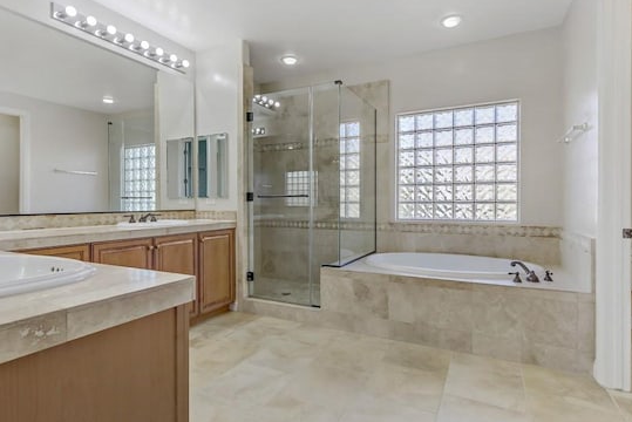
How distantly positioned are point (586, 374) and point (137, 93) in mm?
3777

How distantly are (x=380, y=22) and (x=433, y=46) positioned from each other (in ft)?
2.34

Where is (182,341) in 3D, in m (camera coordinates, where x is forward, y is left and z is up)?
(0.85, 0.33, -0.32)

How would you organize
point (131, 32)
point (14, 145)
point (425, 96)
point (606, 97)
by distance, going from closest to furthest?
point (606, 97) → point (14, 145) → point (131, 32) → point (425, 96)

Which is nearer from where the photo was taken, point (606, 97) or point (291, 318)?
point (606, 97)

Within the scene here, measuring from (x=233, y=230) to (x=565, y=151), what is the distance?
2.89m

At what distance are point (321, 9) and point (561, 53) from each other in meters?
2.06

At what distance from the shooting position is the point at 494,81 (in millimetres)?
3153

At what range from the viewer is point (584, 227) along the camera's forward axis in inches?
87.8

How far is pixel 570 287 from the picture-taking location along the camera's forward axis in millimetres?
2125

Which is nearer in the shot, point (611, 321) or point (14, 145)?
point (611, 321)

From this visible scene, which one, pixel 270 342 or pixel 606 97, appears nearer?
pixel 606 97

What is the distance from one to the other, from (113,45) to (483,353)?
353cm

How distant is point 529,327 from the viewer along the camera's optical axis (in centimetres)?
214

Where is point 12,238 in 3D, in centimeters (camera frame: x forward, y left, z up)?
(174, 152, -14)

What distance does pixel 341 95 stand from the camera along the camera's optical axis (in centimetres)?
326

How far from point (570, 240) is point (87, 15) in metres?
3.91

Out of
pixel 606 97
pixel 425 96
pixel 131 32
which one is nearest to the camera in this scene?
pixel 606 97

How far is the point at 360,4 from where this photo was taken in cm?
256

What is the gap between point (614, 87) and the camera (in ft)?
5.85

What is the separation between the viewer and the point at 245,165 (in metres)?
3.23

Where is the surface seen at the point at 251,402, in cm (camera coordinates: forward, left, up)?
(172, 32, -95)

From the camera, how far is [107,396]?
0.70m
